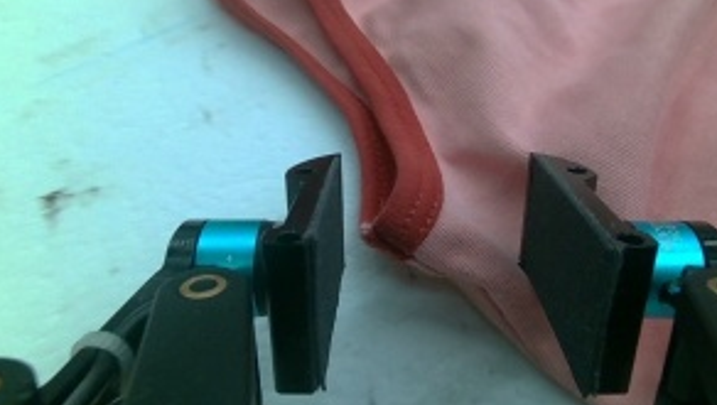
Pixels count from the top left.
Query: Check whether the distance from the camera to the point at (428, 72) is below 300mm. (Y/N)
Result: Y
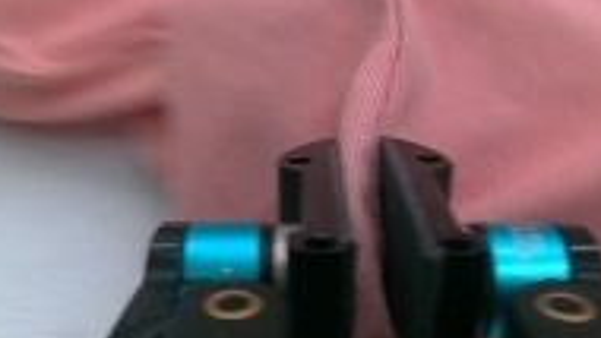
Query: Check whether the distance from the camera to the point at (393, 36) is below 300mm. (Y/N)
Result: Y
